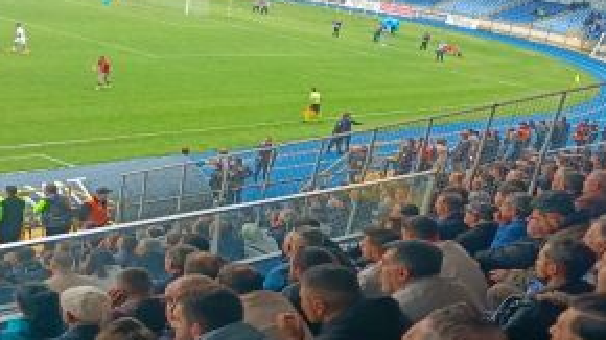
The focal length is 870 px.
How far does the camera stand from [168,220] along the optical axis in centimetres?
674

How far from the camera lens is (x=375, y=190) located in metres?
9.08

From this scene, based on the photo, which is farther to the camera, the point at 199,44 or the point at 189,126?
the point at 199,44

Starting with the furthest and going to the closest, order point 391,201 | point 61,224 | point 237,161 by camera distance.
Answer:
point 237,161
point 61,224
point 391,201

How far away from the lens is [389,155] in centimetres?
1828

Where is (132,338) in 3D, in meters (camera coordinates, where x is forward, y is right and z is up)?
(3.55, -0.68, -0.68)

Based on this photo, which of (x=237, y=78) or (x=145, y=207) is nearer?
(x=145, y=207)

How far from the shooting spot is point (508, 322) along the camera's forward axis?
4060mm

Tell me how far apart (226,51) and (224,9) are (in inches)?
673

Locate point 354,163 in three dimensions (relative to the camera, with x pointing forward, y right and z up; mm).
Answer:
(15641, 930, 113)

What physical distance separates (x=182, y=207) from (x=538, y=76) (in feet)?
99.5

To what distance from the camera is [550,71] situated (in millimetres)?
43583

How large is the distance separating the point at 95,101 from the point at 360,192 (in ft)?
58.4

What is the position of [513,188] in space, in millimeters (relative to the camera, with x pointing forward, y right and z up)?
(9410, 2305, -205)

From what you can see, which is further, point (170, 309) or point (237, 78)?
point (237, 78)

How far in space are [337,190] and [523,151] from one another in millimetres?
7285

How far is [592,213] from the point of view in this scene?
676 cm

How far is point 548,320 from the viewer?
4.00 meters

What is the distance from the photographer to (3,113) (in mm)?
22724

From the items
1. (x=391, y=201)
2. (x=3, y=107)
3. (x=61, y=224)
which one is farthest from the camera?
(x=3, y=107)

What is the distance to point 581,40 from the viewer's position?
5612cm

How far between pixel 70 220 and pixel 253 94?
16.7 m

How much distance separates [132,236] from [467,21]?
5880 cm
